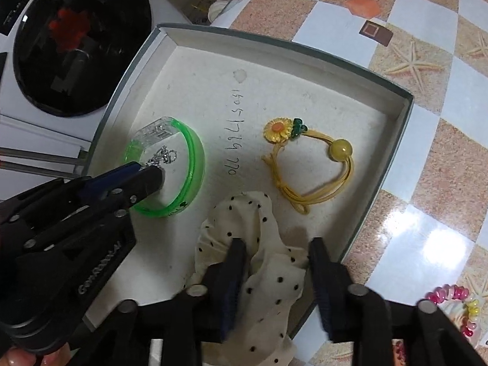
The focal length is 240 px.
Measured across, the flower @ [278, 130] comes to 1.9 cm.
